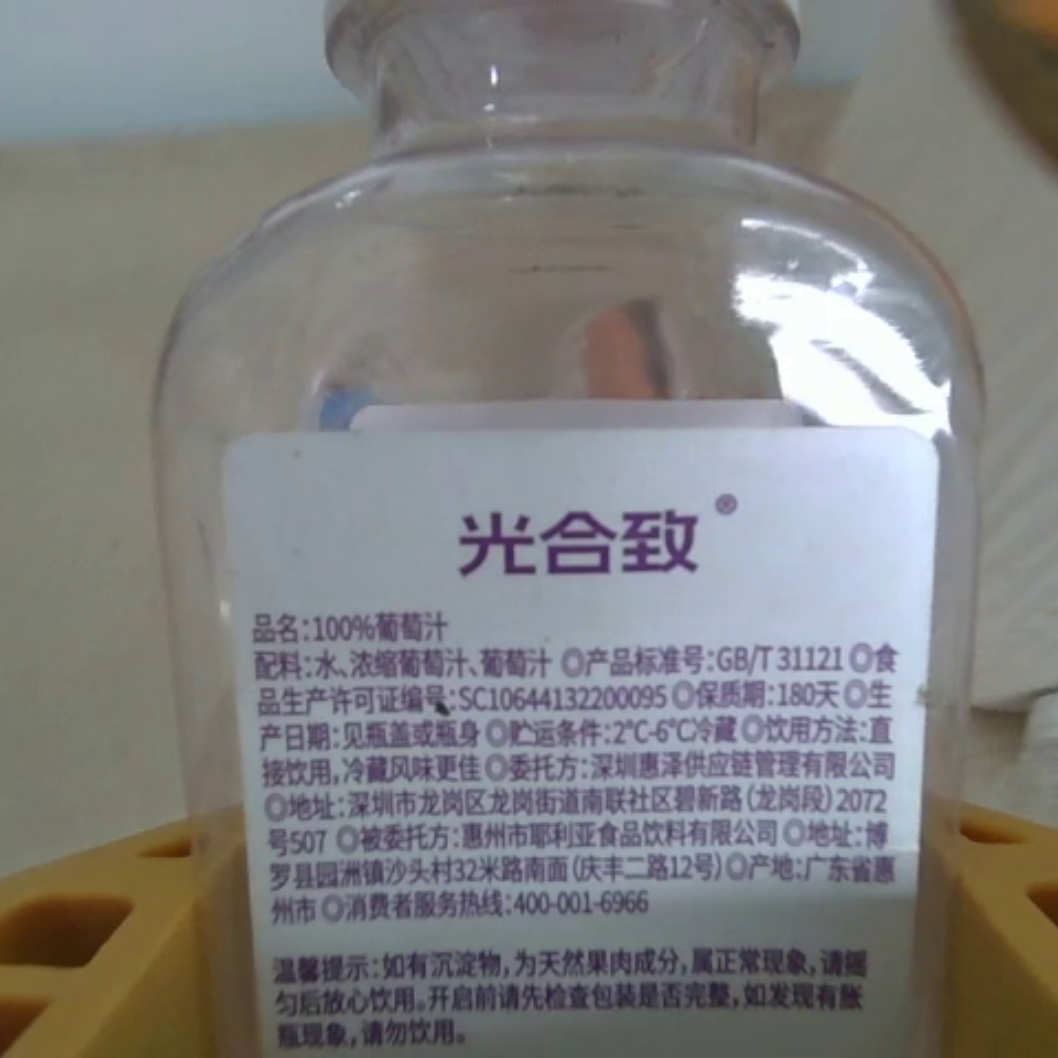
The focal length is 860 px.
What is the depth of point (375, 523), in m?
0.060
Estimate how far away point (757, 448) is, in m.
0.059
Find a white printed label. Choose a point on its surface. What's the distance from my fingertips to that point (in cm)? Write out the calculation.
Where the fingertips would meet: pixel (578, 837), depth ~ 9.4 cm
White printed label: pixel (583, 684), depth ~ 6.1 cm
Forward = object depth - fingertip depth = 6.1 - 9.4 = -3.3 cm
Right of the fingertips ~ 0.0 cm
Down from the fingertips ~ -2.3 cm
Straight-line distance = sqrt(forward**2 + right**2 + down**2) = sqrt((-3.3)**2 + 0.0**2 + (-2.3)**2) = 4.0 cm
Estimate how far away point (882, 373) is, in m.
0.062
